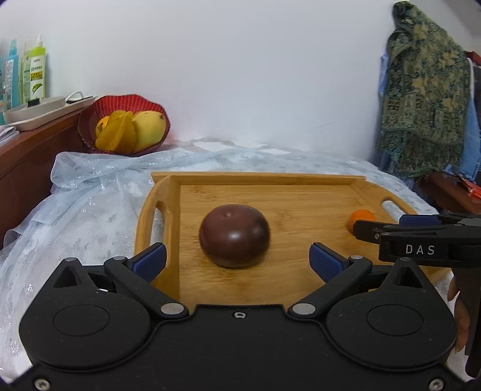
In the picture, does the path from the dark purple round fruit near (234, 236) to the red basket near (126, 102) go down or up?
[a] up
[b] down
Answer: [a] up
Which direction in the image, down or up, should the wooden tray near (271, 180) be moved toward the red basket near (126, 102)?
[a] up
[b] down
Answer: [a] up
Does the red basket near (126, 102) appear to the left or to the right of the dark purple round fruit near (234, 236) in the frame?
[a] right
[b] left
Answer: [b] left
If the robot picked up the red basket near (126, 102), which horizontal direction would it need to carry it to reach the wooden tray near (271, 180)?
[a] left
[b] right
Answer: [b] right
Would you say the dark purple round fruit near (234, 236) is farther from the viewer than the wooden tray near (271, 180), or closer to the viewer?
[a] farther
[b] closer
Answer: [b] closer
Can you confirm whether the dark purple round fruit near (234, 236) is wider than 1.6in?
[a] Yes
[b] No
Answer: [a] Yes
